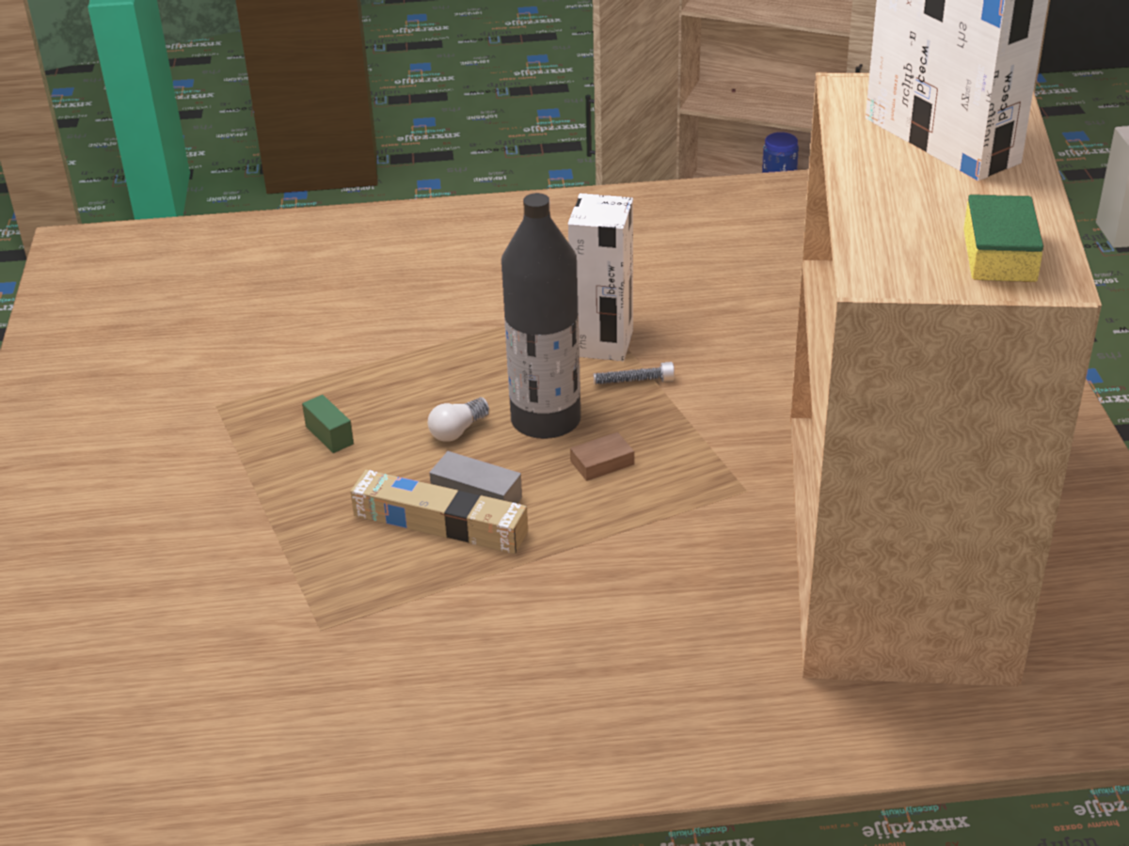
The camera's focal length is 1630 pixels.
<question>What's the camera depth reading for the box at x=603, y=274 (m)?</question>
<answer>2.04 m.</answer>
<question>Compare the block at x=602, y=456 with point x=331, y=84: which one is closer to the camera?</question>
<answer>The block at x=602, y=456.</answer>
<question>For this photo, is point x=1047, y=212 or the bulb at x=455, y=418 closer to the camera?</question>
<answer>Point x=1047, y=212.</answer>
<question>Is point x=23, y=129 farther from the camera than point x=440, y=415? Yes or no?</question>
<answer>Yes.</answer>
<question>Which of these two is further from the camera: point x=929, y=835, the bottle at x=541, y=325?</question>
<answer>Point x=929, y=835.</answer>
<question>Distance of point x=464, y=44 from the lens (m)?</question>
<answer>4.47 m.</answer>
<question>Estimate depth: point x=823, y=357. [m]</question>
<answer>1.72 m.</answer>
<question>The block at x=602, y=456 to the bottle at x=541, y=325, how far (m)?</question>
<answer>0.17 m.</answer>
